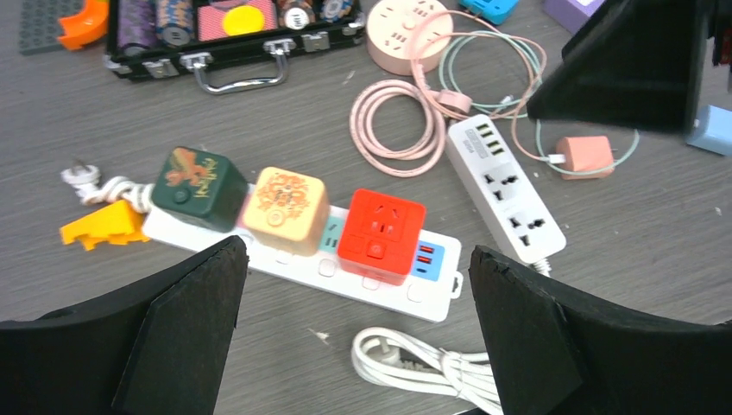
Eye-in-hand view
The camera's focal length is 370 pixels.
(1) Would the white power strip at (525, 229) be on the left or right hand side of a person facing the camera head-on?
Solution: left
(2) If you read the image row by row starting at the top edge, which of the pastel power strip at (420, 297) or the white power strip at (525, 229) comes up first?
Solution: the white power strip
(3) If a tag for the gripper must sit beside it facing the white power strip at (525, 229), should it go on the gripper's left or right side?
Solution: right
